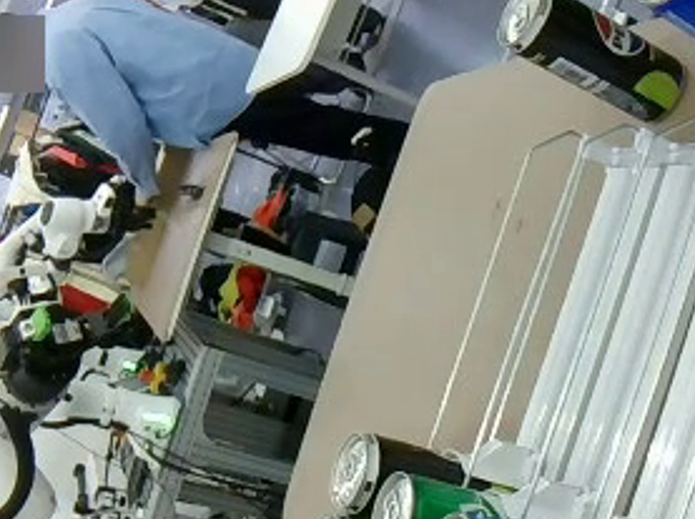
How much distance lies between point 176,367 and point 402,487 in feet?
8.117

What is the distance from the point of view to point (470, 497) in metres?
0.558

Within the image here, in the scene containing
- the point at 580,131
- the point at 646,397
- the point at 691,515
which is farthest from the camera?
the point at 580,131

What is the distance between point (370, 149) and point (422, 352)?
1897mm

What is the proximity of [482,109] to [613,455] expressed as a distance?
1.654ft

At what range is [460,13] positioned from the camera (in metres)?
3.609

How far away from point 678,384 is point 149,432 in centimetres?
225.9

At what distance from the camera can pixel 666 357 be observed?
0.556 m

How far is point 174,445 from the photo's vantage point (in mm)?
2559

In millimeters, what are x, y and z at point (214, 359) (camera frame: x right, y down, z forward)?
(-389, 285, 2606)

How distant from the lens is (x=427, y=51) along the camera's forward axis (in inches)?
148.58

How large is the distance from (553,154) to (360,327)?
0.385 meters

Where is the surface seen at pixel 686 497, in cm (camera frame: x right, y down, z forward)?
(19.8, 14.0, 49.6)

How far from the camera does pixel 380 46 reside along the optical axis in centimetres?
438.3

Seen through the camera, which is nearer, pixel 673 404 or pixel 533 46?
pixel 673 404

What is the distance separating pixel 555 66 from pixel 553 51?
19mm

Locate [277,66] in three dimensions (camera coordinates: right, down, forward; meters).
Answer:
(-0.168, -0.445, 2.067)

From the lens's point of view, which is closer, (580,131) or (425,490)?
(425,490)

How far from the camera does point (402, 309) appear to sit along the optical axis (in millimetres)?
993

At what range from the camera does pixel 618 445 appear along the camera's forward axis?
0.569 m

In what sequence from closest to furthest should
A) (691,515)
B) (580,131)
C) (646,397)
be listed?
(691,515), (646,397), (580,131)

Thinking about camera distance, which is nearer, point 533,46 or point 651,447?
point 651,447

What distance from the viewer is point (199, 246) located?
235.8 cm
